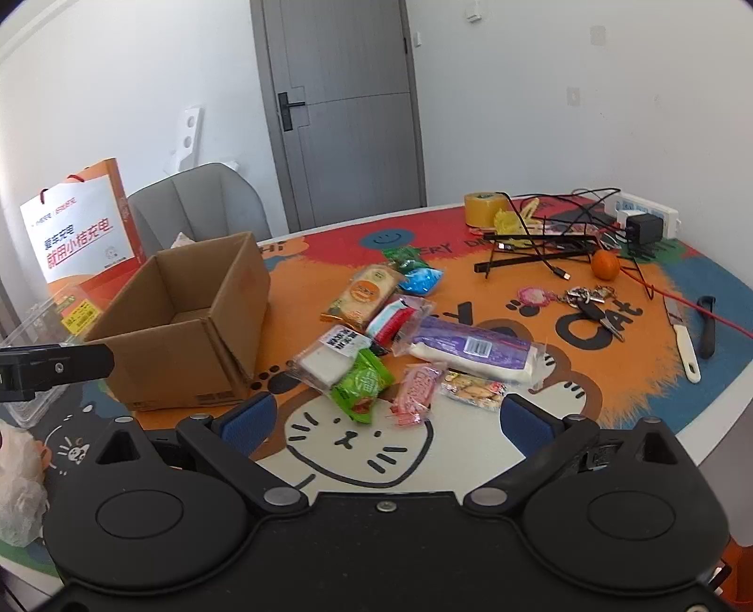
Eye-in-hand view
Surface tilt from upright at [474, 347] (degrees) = 67
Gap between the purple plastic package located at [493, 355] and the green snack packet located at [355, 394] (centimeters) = 2.2
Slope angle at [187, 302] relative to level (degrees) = 87
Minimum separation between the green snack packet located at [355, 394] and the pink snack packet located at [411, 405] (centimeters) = 1.1
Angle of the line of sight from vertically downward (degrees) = 57
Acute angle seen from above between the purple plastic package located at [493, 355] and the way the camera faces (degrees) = 66
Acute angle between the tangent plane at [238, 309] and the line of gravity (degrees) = 5
